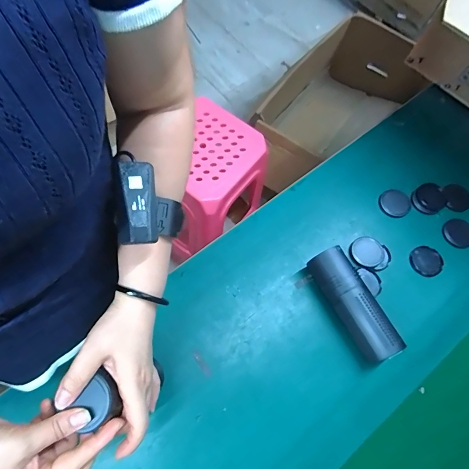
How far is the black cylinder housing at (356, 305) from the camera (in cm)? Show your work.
Edge pixels: (320, 253), (389, 357)
True size ~ 18.0 cm
Apparent size = sqrt((389 - 320)**2 + (357 - 253)**2) = 125 px
Focal length ~ 340 px
Distance from the camera = focal length * true size / apparent size = 340 * 18.0 / 125 = 49.0 cm
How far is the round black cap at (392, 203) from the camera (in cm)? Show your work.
Edge pixels: (378, 203), (411, 203)
True size ~ 5.6 cm
Apparent size = 411 - 378 = 33 px
Distance from the camera = focal length * true size / apparent size = 340 * 5.6 / 33 = 57.7 cm
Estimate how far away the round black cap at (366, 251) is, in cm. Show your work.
Edge pixels: (349, 253), (386, 253)
True size ~ 5.9 cm
Apparent size = 386 - 349 = 37 px
Distance from the camera = focal length * true size / apparent size = 340 * 5.9 / 37 = 54.2 cm
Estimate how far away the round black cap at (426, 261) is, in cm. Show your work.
Edge pixels: (409, 261), (443, 261)
True size ~ 5.5 cm
Apparent size = 443 - 409 = 34 px
Distance from the camera = focal length * true size / apparent size = 340 * 5.5 / 34 = 55.0 cm
